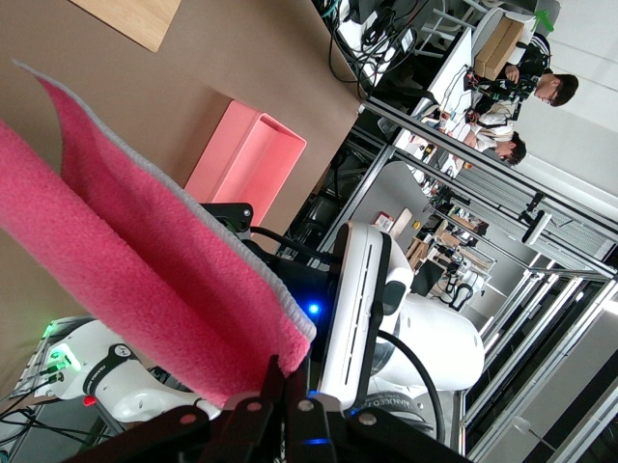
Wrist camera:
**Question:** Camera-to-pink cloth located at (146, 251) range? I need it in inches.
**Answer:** 7.4 inches

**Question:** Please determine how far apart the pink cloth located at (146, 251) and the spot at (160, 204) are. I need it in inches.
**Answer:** 1.0 inches

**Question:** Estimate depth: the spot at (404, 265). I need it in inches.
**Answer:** 10.7 inches

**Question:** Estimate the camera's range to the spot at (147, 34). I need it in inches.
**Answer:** 24.7 inches

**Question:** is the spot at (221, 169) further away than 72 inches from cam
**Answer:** No

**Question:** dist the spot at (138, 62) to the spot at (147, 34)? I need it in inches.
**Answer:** 2.0 inches

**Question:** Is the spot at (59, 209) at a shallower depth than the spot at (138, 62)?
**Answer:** Yes

